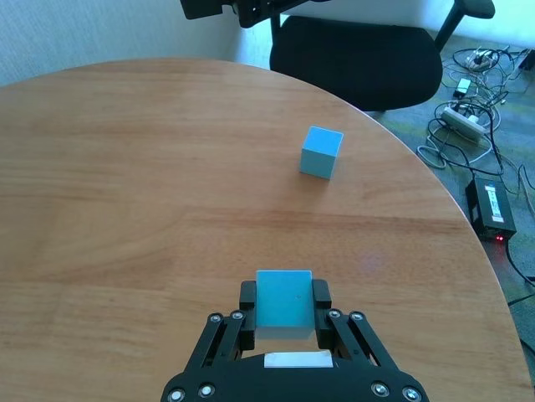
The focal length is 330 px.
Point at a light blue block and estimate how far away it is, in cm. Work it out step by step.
Location: (322, 142)
Opposite edges: (314, 174), (326, 129)
Size in the image = √((326 - 314)² + (174 - 129)²) = 47 px
Actual size ≈ 4.1 cm
Distance from the camera = focal length · actual size / size in the image = 330 · 4.1 / 47 = 28.8 cm
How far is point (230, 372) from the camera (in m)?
0.103
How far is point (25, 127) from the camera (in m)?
0.340
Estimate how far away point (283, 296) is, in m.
0.164
